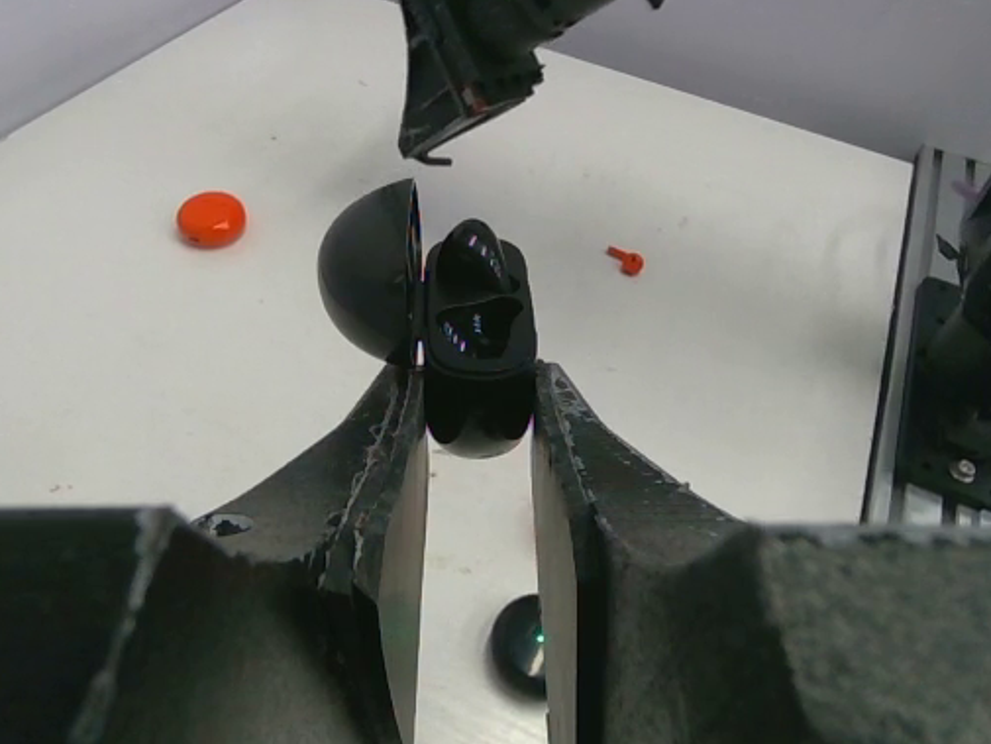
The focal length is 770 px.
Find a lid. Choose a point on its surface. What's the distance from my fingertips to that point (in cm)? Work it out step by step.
Where the fingertips would meet: at (482, 381), depth ~ 14.9 cm
Lid: at (367, 271), depth ~ 13.0 cm
Forward = object depth - fingertip depth = 13.0 - 14.9 = -1.9 cm
Right of the fingertips ~ -1.9 cm
Down from the fingertips ~ -2.1 cm
Distance = sqrt(forward**2 + right**2 + down**2) = sqrt((-1.9)**2 + (-1.9)**2 + (-2.1)**2) = 3.4 cm
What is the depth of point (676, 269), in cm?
58.6
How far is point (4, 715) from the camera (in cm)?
2.9
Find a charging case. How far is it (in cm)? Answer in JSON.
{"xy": [477, 324], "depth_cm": 13.4}
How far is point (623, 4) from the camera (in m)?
0.788
